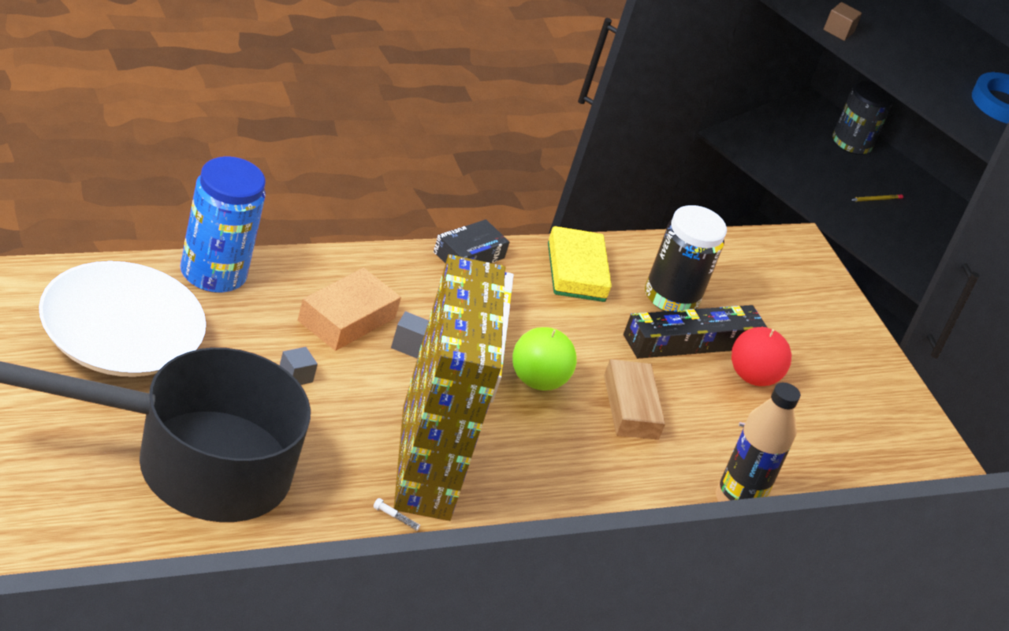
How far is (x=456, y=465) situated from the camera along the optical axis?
2.264 m

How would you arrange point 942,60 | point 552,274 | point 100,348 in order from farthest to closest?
point 942,60 → point 552,274 → point 100,348

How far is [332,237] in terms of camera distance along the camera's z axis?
367.3 centimetres

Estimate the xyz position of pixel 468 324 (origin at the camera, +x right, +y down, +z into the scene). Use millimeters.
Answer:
(-37, 9, 2214)

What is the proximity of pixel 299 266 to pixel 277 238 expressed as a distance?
1065 mm

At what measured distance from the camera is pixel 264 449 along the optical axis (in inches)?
91.52

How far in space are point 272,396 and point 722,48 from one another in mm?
1454

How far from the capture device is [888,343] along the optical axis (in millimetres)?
2758

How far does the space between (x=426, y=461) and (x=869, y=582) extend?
0.477m

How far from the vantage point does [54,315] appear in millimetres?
2380

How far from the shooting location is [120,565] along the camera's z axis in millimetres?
1762

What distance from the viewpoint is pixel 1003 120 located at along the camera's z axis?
3355 millimetres

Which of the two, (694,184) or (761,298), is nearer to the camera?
(761,298)

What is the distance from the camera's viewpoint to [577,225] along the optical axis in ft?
11.175

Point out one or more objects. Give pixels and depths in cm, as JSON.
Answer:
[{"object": "box", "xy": [348, 308], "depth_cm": 248.9}, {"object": "bowl", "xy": [121, 317], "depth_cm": 242.8}]

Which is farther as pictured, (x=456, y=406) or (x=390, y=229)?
(x=390, y=229)

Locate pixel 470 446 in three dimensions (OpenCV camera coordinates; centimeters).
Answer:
(-3.6, 13.7, 224.5)

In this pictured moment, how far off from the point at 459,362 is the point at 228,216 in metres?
0.403
